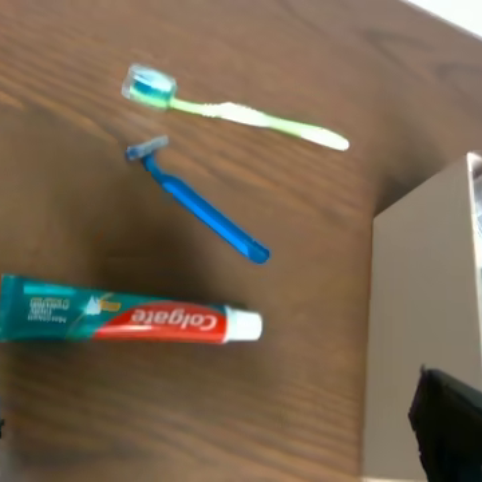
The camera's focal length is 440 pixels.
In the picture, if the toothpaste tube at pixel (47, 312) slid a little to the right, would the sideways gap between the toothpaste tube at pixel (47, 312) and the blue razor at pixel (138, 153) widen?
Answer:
no
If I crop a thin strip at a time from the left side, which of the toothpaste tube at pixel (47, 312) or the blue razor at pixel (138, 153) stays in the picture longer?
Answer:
the blue razor
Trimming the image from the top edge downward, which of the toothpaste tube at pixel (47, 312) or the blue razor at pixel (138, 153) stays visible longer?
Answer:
the toothpaste tube
